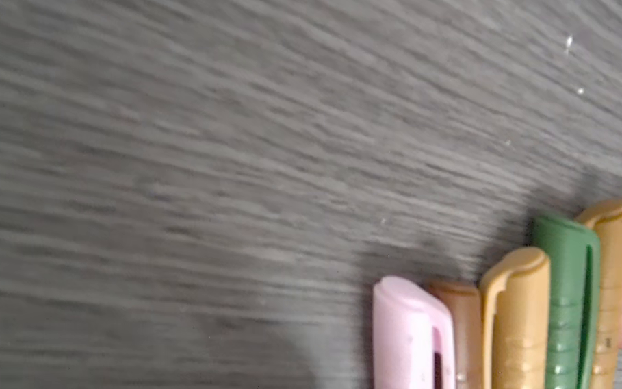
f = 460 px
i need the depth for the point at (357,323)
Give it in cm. ~10.1 cm
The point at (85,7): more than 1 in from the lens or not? yes
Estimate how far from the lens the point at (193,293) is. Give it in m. ~0.084 m
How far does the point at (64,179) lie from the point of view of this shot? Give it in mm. ~73 mm
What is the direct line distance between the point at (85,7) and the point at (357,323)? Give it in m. ~0.075 m
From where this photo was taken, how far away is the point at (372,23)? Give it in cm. ~9.3 cm
